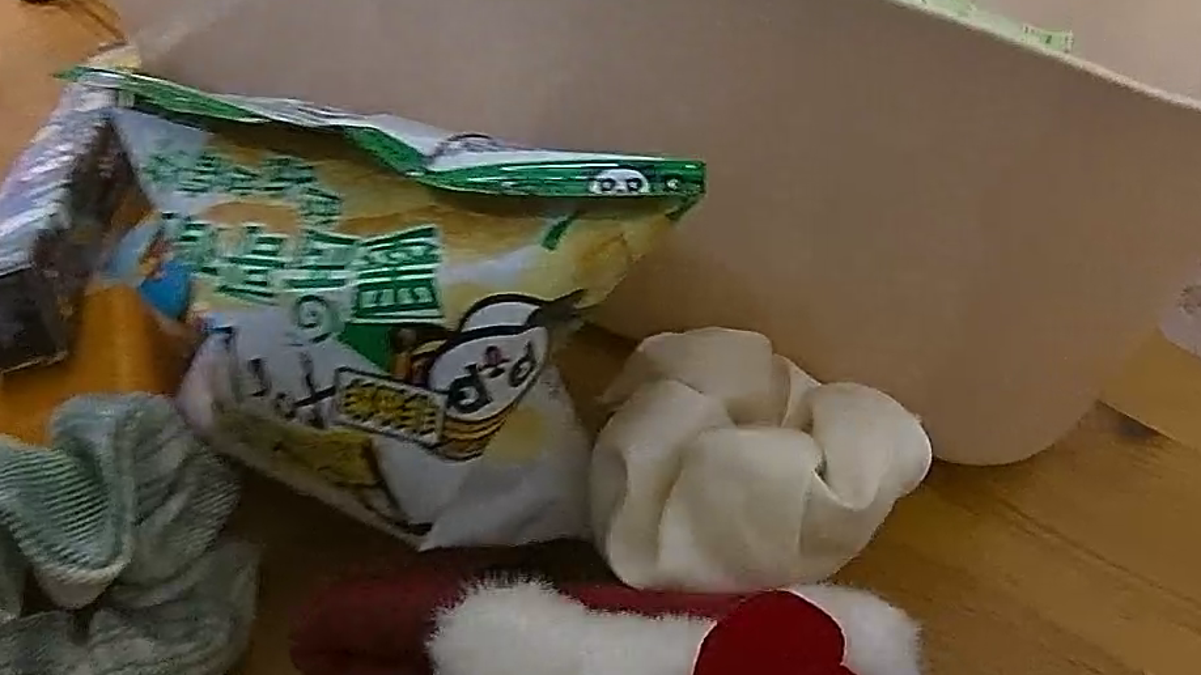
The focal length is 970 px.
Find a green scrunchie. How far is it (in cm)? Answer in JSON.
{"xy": [30, 531], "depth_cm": 12.6}
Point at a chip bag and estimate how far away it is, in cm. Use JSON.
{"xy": [412, 311], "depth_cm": 12.6}
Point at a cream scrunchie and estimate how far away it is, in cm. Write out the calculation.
Location: (752, 467)
Endpoints: (590, 459), (932, 459)
Apparent size = 932 − 590 = 342 px
Physical size ≈ 5.6 cm
Distance = focal length × physical size ÷ apparent size = 970 × 5.6 ÷ 342 = 15.9 cm
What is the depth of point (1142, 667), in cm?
19.4
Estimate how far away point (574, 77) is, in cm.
14.8
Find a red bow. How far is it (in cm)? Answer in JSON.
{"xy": [777, 673], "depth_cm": 11.0}
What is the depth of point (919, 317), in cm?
16.7
